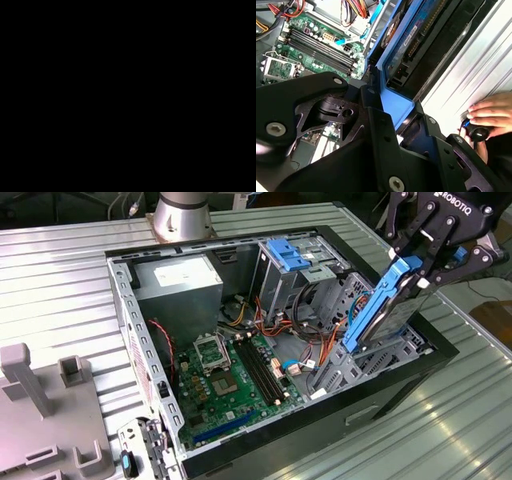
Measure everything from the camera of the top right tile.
### What's the depth to the spot at pixel (501, 30)?
Options: 12.2 cm | 73.8 cm | 40.5 cm | 22.2 cm
40.5 cm

### Estimate depth: the spot at pixel (286, 28).
Options: 18.6 cm | 35.8 cm
35.8 cm

### What distance is there between the spot at pixel (314, 105) and the spot at pixel (270, 148)?
Options: 8.3 cm | 3.9 cm
3.9 cm

### How far is the spot at pixel (359, 112) to the spot at pixel (501, 30)?
Options: 41.5 cm | 80.4 cm
41.5 cm

### If I'm looking through this camera, how far away is the spot at pixel (270, 148)?
Options: 1.4 cm | 6.0 cm | 2.9 cm | 0.7 cm
6.0 cm

### In terms of depth, which comes first from the camera: the spot at pixel (398, 113) or the spot at pixel (314, 105)?
Options: the spot at pixel (398, 113) | the spot at pixel (314, 105)
the spot at pixel (314, 105)

### The spot at pixel (464, 186) vs the spot at pixel (359, 112): is the first one farther from the camera?
Options: No | Yes
No

